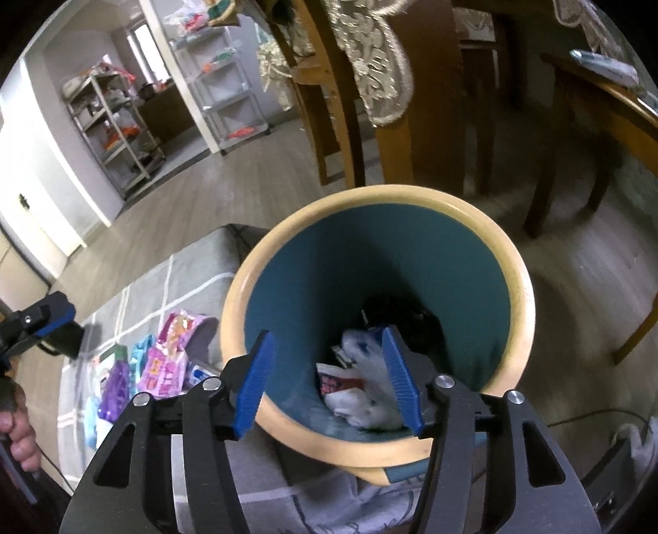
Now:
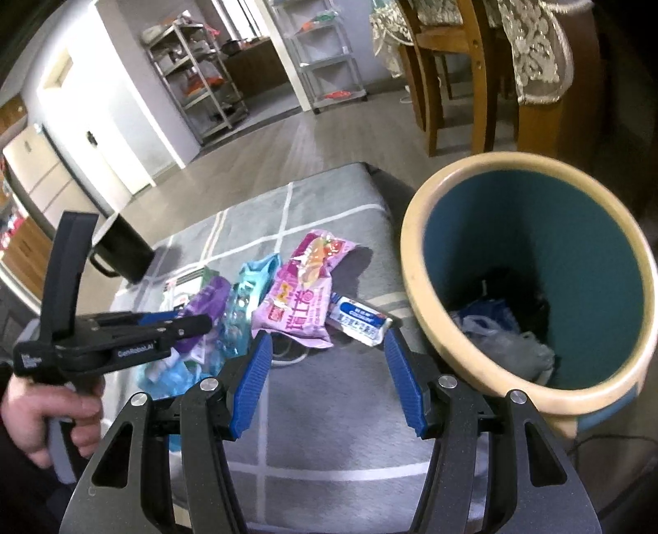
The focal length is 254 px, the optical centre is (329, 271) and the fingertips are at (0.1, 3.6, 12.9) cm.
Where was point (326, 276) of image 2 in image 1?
[181, 350]
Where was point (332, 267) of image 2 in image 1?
[185, 342]
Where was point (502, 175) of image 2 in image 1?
[338, 216]
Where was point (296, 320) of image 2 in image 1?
[165, 387]
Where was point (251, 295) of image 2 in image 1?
[136, 370]
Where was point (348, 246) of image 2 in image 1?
[197, 321]
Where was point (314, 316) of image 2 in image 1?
[175, 384]
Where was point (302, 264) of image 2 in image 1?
[166, 341]
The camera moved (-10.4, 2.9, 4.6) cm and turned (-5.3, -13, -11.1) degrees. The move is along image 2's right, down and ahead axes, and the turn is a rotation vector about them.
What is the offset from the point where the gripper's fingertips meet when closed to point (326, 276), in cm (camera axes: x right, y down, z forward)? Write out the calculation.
Match in image 1: (181, 350)
Lens distortion: too large to triangulate
Depth by eye ≈ 20.1 cm
Right of the camera = (x - centre x) · depth / focal length = (326 - 329) · 20.1 / 254 = -0.2 cm
Down from the camera = (y - centre y) · depth / focal length = (276 - 271) · 20.1 / 254 = 0.4 cm
Offset = (right, down, depth) - fingertips = (-0.2, 0.4, 20.1) - (0.1, 3.6, 12.9) = (-0.3, -3.2, 7.2) cm
Between the fingers? no
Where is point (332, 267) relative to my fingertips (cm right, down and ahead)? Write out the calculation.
Match in image 1: (185, 342)
Lens distortion: too large to triangulate
Depth by eye ≈ 20.8 cm
Right of the camera = (x - centre x) · depth / focal length = (332 - 329) · 20.8 / 254 = 0.2 cm
Down from the camera = (y - centre y) · depth / focal length = (267 - 271) · 20.8 / 254 = -0.3 cm
Offset = (right, down, depth) - fingertips = (0.2, -0.3, 20.8) - (0.1, 3.6, 12.9) = (0.1, -3.9, 7.9) cm
Between the fingers? no
